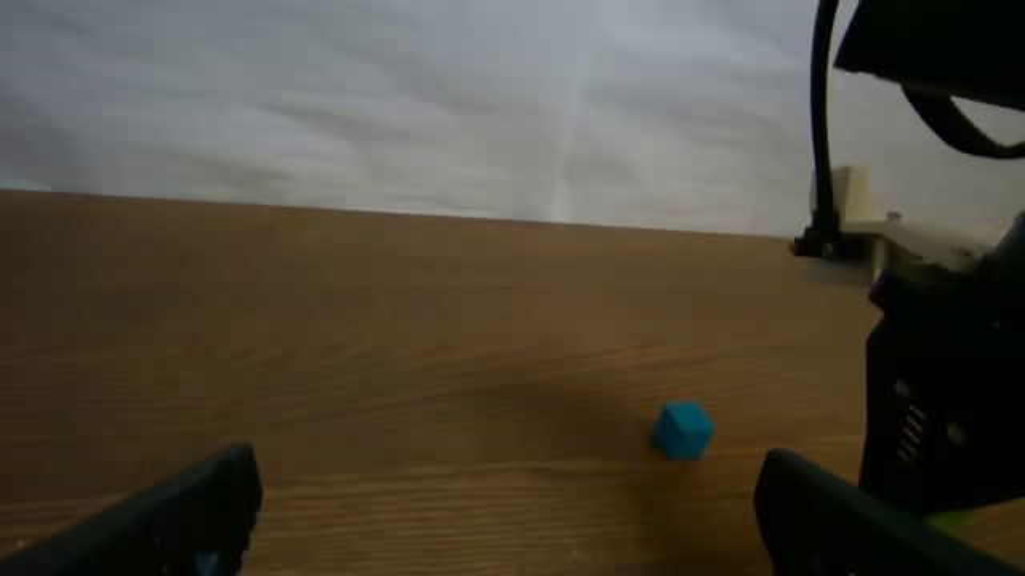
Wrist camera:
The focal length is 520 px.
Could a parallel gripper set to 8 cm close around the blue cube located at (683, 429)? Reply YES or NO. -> YES.
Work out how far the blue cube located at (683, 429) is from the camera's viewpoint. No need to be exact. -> About 34 cm from the camera.
